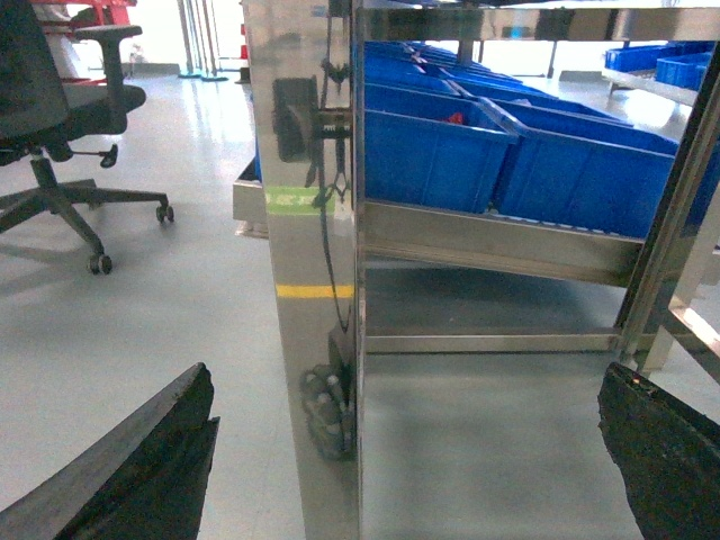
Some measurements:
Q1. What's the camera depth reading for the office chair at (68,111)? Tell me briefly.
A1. 44.1 inches, roughly.

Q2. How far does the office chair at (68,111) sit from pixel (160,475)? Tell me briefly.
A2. Roughly 52.9 inches in a straight line.

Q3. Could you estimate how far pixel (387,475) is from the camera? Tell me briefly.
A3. Looks like 28.6 inches.

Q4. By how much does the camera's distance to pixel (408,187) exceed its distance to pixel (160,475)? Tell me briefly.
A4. It's 30.9 inches farther away.

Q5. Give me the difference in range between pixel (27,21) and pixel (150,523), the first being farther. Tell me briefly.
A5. Roughly 37.0 inches farther from the camera.

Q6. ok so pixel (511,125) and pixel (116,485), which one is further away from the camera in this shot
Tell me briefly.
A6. Pixel (511,125) is farther.

